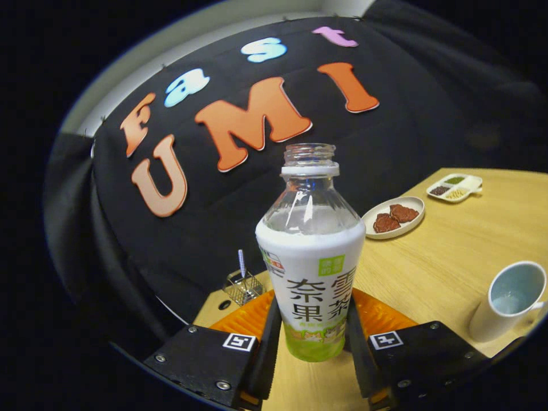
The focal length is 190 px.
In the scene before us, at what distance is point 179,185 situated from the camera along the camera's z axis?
62.2 centimetres

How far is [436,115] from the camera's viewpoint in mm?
499

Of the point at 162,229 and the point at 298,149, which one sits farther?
the point at 162,229

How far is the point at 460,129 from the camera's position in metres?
0.486

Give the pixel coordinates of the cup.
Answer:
(509, 299)

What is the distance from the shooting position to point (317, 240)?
77mm

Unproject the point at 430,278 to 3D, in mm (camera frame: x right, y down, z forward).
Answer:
(241, 134, 196)

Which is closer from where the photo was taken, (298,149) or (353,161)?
(298,149)

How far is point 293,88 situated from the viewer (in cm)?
54.0

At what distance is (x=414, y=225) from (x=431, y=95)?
78.0 cm

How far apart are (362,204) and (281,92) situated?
0.536 metres

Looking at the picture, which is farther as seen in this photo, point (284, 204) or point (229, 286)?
point (229, 286)

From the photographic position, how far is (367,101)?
1.729 feet

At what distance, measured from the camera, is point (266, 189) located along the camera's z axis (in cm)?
59.8

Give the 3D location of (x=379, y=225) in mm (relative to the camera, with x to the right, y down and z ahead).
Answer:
(269, 59, 422)

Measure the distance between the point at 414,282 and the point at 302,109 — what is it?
631 millimetres

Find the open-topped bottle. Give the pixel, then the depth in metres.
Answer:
[310, 268], 0.080 metres

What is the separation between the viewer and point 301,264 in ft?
0.263

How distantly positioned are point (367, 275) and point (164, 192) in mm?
726
